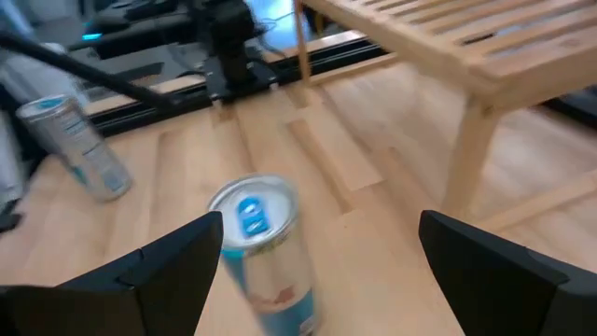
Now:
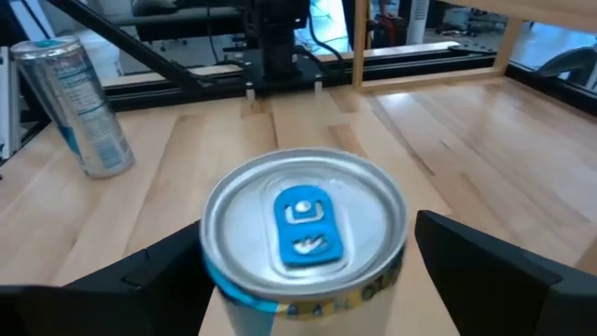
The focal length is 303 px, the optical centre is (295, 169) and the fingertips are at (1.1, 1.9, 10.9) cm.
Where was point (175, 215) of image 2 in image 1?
[178, 218]
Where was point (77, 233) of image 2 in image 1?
[105, 247]
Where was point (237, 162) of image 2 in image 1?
[217, 168]
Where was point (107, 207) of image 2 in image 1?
[122, 223]
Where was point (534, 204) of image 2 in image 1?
[441, 163]
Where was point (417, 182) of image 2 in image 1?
[356, 160]
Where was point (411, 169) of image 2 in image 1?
[353, 149]
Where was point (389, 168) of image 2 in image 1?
[337, 152]
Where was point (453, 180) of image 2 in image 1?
[385, 154]
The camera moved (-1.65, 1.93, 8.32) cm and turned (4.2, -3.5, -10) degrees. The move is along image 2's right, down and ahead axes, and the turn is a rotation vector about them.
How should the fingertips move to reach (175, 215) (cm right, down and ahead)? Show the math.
Same point in image 1: (178, 218)
Lens distortion: small
Corrected for the turn = (178, 218) rotated by (-4.2, 3.5, 10) degrees = (189, 220)
Shift in x = 189 - 175 = 14 px
Pixels from centre = 189 - 295 = -106 px
Depth = (focal length * move right - pixels from centre * move ahead) / shift = (303 * (-1.65) - (-106) * 8.32) / 14 = (-499.95 - (-881.92)) / 14 = 381.97 / 14 = 27.3 cm
Right of the camera = (x - centre x) * depth / focal length = (175 - 295) * 27.3 / 303 = -10.8 cm
Down from the camera = (y - centre y) * depth / focal length = (215 - 169) * 27.3 / 303 = 4.1 cm
From the fingertips = (right, down, depth) - fingertips = (-10.8, 4.1, 27.3) - (1.1, 1.9, 10.9) = (-11.9, 2.2, 16.4) cm
Would the fingertips close on that exact spot? no
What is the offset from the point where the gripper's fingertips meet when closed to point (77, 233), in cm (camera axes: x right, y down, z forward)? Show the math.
Same point in image 1: (105, 247)
Lens distortion: small
Corrected for the turn = (105, 247) rotated by (-4.2, 3.5, 10) degrees = (115, 235)
Shift in x = 115 - 77 = 38 px
Pixels from centre = 115 - 295 = -180 px
Depth = (focal length * move right - pixels from centre * move ahead) / shift = (303 * (-1.65) - (-180) * 8.32) / 38 = (-499.95 - (-1497.6)) / 38 = 997.65 / 38 = 26.3 cm
Right of the camera: about -19.1 cm
Down from the camera: about 5.6 cm
From the fingertips = (right, down, depth) - fingertips = (-19.1, 5.6, 26.3) - (1.1, 1.9, 10.9) = (-20.2, 3.7, 15.4) cm
Would the fingertips close on that exact spot? no
